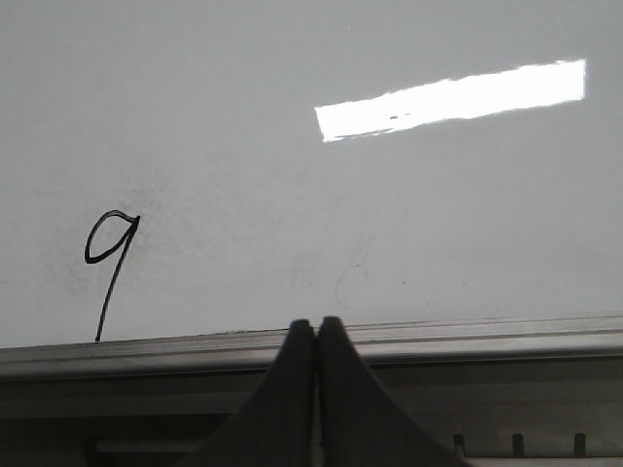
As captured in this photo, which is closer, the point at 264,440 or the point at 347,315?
the point at 264,440

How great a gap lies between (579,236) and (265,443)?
248mm

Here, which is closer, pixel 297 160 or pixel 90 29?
pixel 297 160

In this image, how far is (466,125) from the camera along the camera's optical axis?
29.3 cm

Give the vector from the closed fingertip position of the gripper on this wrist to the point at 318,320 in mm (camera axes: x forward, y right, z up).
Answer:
(171, 1, -27)

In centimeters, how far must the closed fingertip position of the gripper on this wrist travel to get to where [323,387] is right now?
2.9

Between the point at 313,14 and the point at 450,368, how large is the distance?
253 millimetres

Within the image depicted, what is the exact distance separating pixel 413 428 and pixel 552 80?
0.903 ft

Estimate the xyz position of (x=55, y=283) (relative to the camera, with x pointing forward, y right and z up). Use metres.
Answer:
(0.345, -0.186, -0.043)

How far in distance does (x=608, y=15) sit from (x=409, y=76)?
4.74 inches

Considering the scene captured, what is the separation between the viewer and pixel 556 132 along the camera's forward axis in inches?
10.95

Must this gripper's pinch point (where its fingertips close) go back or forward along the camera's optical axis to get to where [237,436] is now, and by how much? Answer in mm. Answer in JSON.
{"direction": "back", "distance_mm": 49}

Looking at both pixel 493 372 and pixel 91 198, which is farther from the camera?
pixel 91 198

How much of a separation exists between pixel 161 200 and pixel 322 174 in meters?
0.12

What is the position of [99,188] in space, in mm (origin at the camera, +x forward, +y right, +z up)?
(355, -160, 26)

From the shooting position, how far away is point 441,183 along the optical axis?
11.37 inches

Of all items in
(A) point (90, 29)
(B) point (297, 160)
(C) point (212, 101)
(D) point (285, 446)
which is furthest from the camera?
(A) point (90, 29)

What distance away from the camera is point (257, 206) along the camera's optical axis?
12.50 inches

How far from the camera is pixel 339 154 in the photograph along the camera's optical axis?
31.1 cm

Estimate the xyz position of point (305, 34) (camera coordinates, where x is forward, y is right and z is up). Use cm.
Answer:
(33.9, -0.7, 13.4)

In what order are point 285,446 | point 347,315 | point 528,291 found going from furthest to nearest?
1. point 347,315
2. point 528,291
3. point 285,446

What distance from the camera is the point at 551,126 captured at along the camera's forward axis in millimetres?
280

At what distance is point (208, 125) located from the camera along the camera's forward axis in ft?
1.13

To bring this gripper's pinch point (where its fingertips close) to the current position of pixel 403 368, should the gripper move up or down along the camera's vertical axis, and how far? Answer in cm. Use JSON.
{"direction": "down", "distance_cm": 5.1}

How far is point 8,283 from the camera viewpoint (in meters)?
0.36

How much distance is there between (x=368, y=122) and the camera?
311mm

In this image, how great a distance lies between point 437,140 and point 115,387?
0.882 ft
